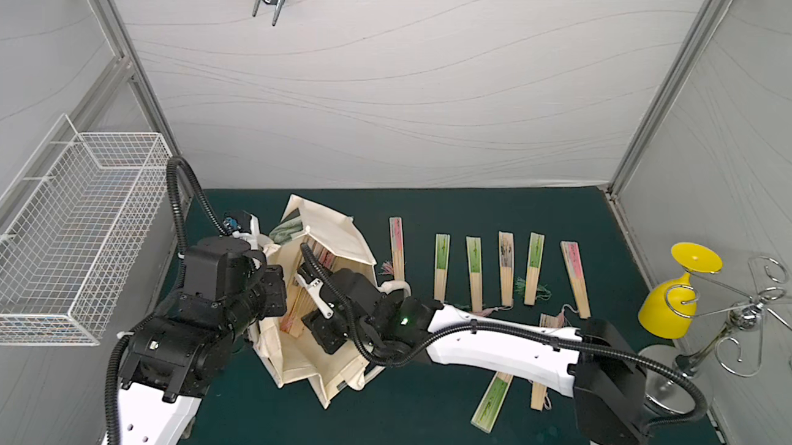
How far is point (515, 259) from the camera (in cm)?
108.6
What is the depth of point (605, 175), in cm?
125.8
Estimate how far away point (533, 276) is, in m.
1.05
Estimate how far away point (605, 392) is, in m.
0.46
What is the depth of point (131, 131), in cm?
99.0
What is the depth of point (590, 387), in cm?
45.3
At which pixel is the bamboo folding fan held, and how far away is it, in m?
(441, 242), 1.124 m
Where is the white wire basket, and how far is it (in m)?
(108, 192), 0.792 m
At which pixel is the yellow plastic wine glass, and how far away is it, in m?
(667, 309), 0.687 m
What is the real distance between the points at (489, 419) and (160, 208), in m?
0.71
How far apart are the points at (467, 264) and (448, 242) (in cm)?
7.8
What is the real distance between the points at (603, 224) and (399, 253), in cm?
55.6
